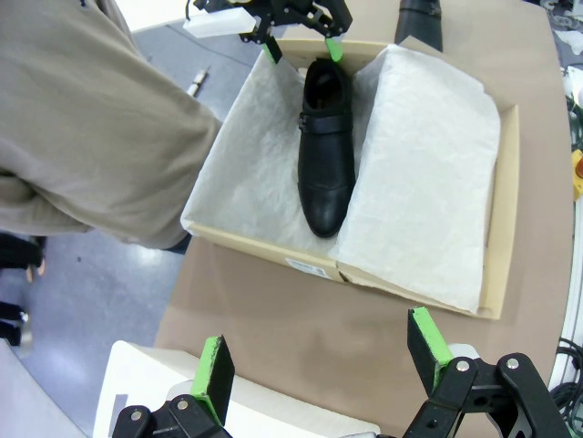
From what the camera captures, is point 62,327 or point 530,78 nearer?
point 530,78

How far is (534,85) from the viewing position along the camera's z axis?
1.499ft

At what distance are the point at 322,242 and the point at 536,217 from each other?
0.332 meters

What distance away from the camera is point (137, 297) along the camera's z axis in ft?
5.691

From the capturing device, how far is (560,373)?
16.30 inches

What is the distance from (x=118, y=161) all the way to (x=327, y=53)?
1.308 feet

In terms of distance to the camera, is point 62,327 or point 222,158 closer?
point 222,158

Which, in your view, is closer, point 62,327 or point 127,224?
point 127,224

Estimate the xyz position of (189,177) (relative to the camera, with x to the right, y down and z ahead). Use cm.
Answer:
(-21.8, -10.0, 68.2)

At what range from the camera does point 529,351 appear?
34.9cm

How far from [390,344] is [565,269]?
28.8cm

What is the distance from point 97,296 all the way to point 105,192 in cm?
167.3

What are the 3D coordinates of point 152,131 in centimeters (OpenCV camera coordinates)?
(-25.7, -17.1, 56.0)

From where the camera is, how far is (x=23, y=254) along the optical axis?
1.892m

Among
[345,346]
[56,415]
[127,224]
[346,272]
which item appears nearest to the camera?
[346,272]

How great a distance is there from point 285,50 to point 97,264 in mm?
1968

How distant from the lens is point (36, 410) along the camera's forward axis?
69.94 inches

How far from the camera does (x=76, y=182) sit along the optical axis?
1.549ft

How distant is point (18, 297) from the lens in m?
2.132

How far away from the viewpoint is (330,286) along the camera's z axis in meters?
0.460

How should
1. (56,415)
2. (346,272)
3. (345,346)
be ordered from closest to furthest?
1. (346,272)
2. (345,346)
3. (56,415)

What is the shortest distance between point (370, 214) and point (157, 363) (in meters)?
0.300

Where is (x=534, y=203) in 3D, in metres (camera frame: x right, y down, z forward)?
(0.366, -0.031, 0.406)
